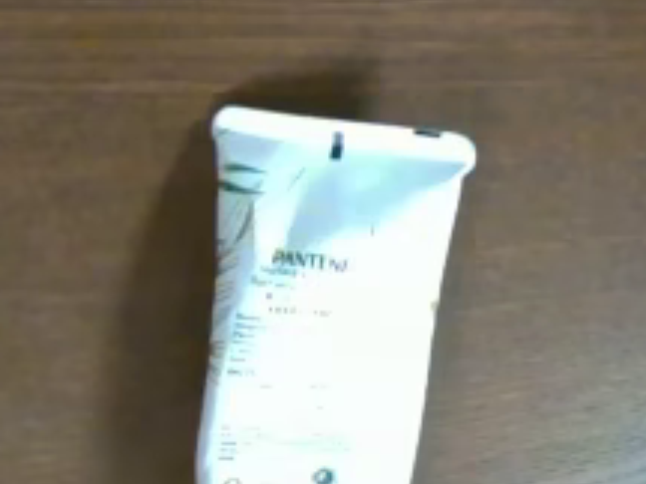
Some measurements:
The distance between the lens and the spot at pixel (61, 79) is 11 in.
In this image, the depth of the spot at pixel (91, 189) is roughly 11 in.
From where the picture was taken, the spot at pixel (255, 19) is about 11 in away.
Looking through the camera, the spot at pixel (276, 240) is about 11 in away.
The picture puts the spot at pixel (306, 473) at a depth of 11 in.
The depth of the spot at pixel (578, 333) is 12 in.
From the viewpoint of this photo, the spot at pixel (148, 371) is 12 in away.
